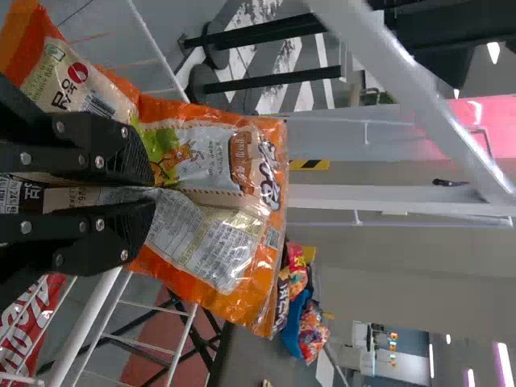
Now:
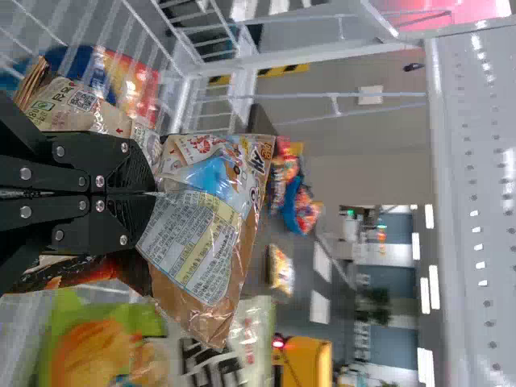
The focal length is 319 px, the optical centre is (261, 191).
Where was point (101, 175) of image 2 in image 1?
moved
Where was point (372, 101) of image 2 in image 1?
[398, 213]
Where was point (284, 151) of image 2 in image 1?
[294, 261]
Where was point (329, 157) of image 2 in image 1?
[344, 269]
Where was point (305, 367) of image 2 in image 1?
out of view
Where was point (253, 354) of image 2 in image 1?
out of view
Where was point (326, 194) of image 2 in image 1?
[336, 307]
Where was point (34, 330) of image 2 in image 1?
out of view
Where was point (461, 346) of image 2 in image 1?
out of view
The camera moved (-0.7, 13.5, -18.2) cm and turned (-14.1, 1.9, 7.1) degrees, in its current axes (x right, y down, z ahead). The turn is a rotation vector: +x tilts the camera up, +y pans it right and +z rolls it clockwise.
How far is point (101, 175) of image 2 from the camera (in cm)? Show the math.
Same point in image 1: it moved, so can't triangulate
Estimated depth ≈ 13.2 cm
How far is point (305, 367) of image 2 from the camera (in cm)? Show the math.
Same point in image 1: out of view, so can't triangulate
Estimated depth ≈ 285.3 cm
